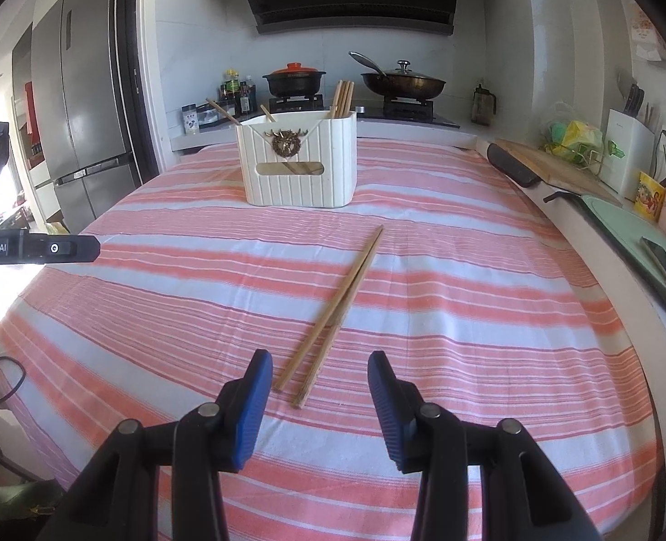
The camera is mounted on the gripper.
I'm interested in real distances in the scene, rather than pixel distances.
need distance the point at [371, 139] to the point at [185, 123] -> 67.9cm.
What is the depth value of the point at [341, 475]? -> 12.3cm.
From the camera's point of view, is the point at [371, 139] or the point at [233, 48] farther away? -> The point at [233, 48].
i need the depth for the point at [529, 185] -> 40.3cm.
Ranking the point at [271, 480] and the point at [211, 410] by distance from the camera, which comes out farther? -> The point at [271, 480].
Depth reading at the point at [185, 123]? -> 82.8cm.
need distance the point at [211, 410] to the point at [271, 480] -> 8.7cm.
